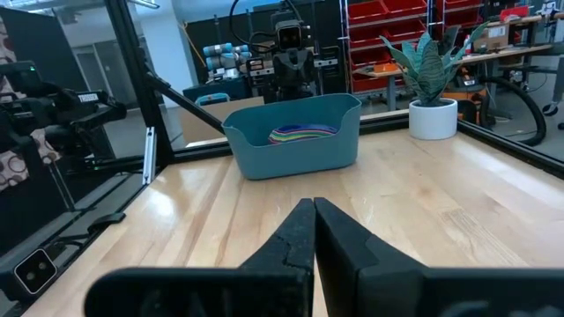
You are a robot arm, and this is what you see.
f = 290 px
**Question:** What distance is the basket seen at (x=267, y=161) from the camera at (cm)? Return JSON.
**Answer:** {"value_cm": 52.9}

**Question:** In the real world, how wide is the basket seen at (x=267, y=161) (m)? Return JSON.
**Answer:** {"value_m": 0.234}

